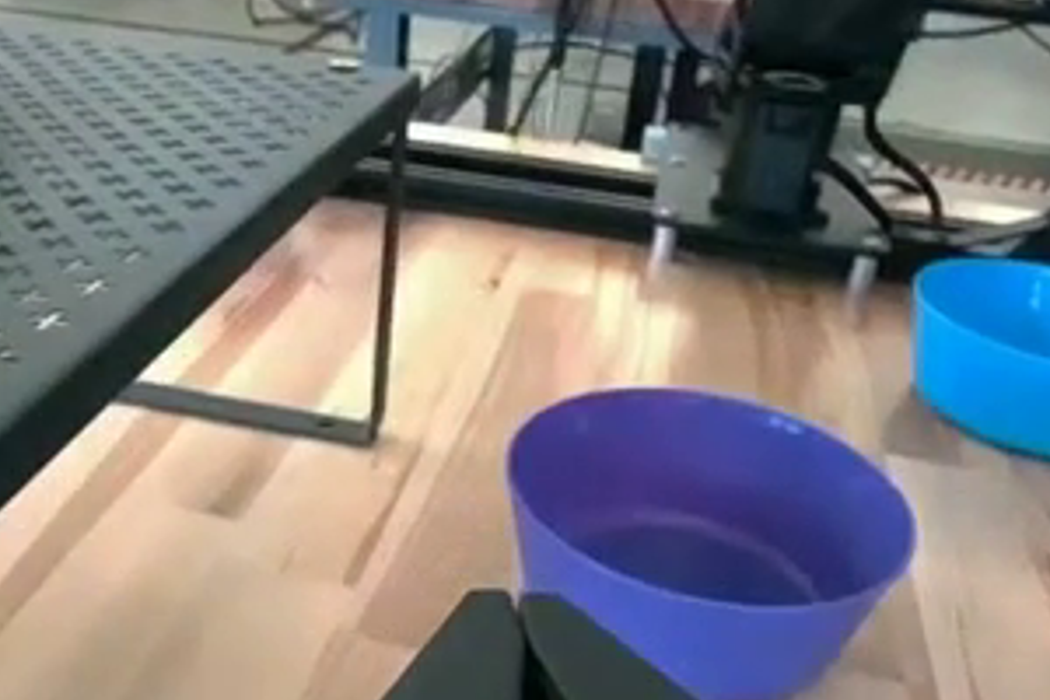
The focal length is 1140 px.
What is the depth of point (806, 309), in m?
0.588
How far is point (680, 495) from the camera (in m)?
0.397
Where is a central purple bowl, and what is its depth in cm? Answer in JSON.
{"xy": [708, 533], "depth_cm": 39.5}
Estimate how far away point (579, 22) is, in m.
1.563
